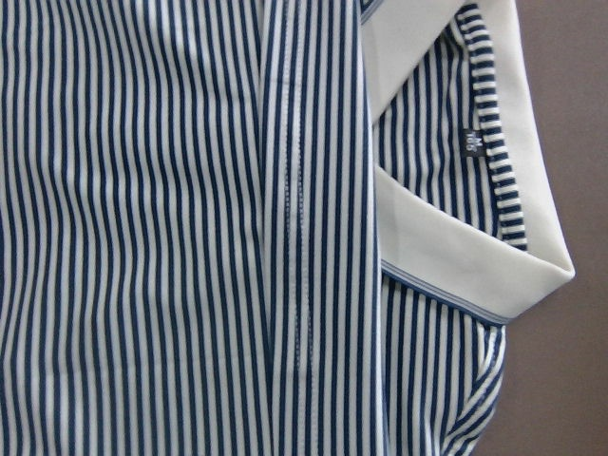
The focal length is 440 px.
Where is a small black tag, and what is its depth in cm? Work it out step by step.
Location: (471, 142)
Opposite edges: (473, 130), (473, 156)
Apparent size = 156 - 130 = 26 px
Real size: about 1.4 cm
Distance = focal length * real size / apparent size = 440 * 1.4 / 26 = 23.7 cm
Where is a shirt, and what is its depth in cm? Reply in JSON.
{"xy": [279, 225], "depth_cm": 20.8}
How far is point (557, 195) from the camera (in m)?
0.23
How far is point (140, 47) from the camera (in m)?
0.23
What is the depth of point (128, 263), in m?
0.23
